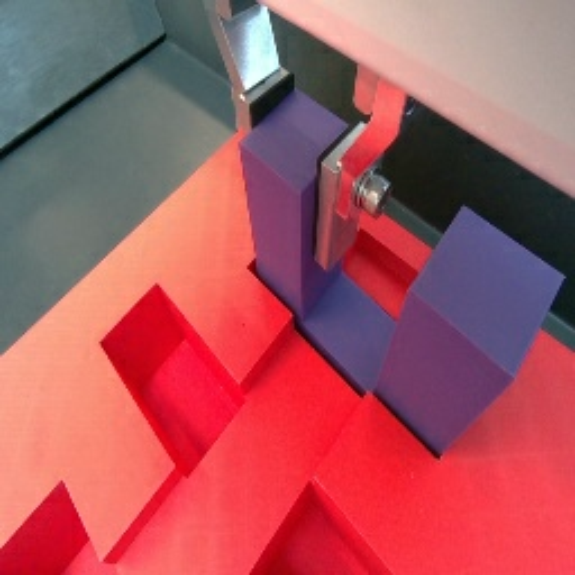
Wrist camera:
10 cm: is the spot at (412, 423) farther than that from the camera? Yes.
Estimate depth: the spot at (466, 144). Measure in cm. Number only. 20.5
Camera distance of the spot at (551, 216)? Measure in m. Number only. 0.186
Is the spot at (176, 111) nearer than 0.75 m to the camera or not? Yes.
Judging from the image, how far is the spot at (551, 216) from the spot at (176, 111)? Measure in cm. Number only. 29.7
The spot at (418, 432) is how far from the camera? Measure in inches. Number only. 5.4
